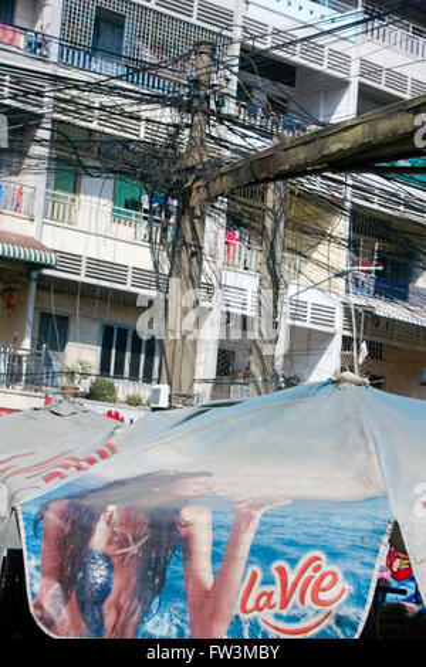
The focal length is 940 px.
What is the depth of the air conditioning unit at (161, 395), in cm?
1136.7
